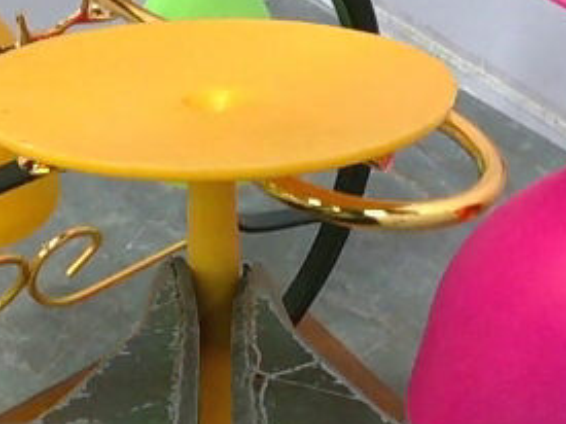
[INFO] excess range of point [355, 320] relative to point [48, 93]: 13.2 inches
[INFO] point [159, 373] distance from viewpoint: 3.6 inches
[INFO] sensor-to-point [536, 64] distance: 23.1 inches
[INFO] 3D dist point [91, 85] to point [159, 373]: 2.1 inches
